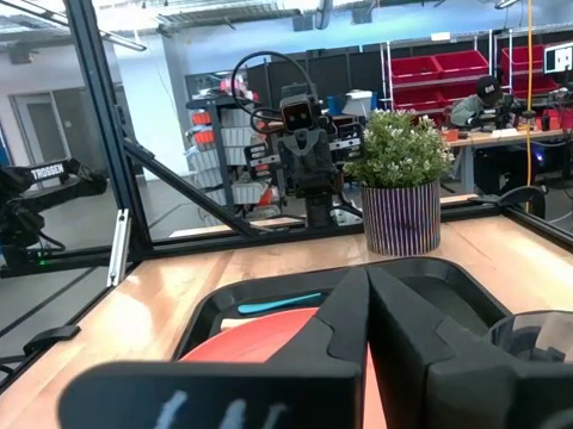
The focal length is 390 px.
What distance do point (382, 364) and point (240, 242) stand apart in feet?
2.24

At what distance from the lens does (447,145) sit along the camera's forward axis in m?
0.58

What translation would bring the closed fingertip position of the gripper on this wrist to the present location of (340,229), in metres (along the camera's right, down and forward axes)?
(0.084, 0.010, 0.627)

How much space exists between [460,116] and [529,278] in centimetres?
242.0

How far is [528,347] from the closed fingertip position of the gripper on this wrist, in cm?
16.7

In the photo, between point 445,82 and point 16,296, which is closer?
point 16,296

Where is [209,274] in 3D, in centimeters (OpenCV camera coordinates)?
(-12.5, 10.0, 65.6)

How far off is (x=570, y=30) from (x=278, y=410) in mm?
5387

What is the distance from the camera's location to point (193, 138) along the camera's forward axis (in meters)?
2.80

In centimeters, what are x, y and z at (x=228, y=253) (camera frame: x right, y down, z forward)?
(-10.6, 7.3, 74.0)

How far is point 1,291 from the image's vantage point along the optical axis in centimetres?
326.4

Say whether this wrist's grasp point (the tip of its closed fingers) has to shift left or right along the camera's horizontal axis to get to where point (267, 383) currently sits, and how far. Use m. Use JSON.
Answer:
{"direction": "left", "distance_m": 0.024}

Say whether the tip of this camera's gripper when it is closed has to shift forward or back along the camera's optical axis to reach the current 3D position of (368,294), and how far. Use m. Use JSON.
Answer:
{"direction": "back", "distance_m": 0.023}

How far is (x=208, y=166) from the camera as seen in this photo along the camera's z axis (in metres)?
2.82

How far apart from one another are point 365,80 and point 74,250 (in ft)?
12.31

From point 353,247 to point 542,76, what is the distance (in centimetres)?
373.0

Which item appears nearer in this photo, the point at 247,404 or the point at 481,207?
the point at 247,404

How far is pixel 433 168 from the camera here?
549mm

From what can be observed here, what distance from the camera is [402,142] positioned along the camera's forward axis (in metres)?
0.54

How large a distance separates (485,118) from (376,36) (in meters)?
2.36

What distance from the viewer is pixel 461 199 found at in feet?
2.55

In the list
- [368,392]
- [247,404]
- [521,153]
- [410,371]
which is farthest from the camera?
[521,153]

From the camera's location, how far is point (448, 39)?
13.221 feet

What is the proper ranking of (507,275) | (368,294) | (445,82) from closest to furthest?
(368,294) → (507,275) → (445,82)

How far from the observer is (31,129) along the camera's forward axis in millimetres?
4758

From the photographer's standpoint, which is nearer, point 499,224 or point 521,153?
point 499,224

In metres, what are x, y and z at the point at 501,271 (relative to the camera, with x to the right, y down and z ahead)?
(0.293, 0.077, 0.492)
